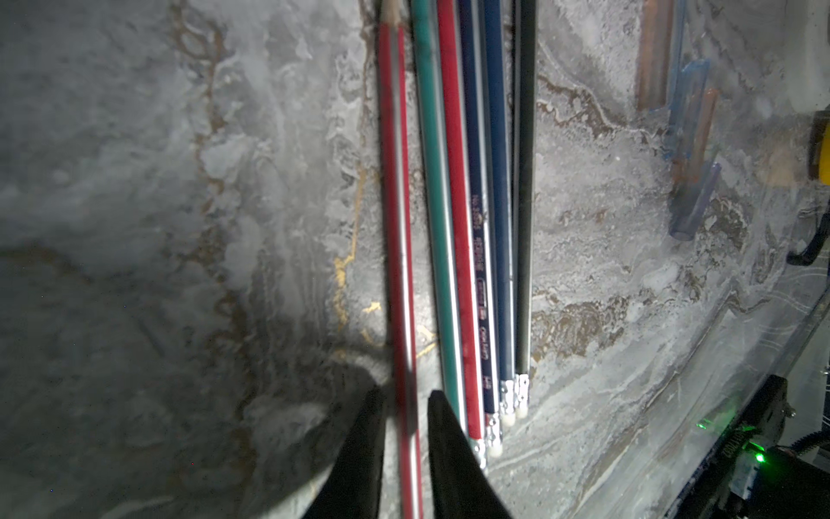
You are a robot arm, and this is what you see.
* **the dark blue pencil near (494, 38) vs the red pencil near (451, 110) closer to fingers:** red pencil
* **fingertip aim correction toward the teal pencil near (428, 29) (m):** 0.006 right; 0.103 up
* **tool tip to the teal pencil near (428, 29) along axis (m):** 0.042
